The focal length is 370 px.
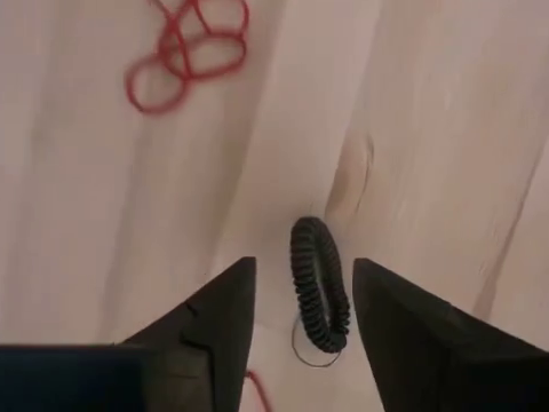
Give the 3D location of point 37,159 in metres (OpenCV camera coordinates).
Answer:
(-0.107, -0.021, 0.166)

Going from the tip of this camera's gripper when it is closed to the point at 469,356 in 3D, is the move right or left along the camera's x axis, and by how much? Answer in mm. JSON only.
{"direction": "right", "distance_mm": 19}

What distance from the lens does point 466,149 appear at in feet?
0.561

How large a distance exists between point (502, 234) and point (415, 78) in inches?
3.37

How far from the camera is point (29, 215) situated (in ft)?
0.556

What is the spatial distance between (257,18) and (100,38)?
0.069 m

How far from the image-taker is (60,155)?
166mm

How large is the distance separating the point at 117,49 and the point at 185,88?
0.111ft

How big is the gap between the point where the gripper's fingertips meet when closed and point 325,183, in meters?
0.070

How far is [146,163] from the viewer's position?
0.551 ft

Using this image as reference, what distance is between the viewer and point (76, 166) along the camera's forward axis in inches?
6.58

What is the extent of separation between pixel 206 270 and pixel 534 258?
0.524 ft

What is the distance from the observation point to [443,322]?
67 mm

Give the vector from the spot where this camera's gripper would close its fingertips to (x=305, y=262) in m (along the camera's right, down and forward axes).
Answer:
(0.002, 0.005, 0.047)

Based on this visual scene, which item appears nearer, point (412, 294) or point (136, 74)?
point (412, 294)

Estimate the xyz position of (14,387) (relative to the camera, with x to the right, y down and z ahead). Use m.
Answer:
(-0.025, 0.017, 0.035)

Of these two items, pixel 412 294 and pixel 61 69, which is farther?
pixel 61 69

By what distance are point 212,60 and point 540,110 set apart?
15.2 cm

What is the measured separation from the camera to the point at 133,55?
0.162 m

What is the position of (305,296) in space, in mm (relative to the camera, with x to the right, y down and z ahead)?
(13, 39, 157)

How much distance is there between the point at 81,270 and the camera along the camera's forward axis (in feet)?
0.569

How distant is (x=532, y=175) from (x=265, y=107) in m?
0.130

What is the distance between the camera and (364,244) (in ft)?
0.576

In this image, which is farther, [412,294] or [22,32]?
[22,32]

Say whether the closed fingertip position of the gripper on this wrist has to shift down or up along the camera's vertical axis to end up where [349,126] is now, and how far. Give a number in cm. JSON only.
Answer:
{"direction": "up", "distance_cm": 5.5}
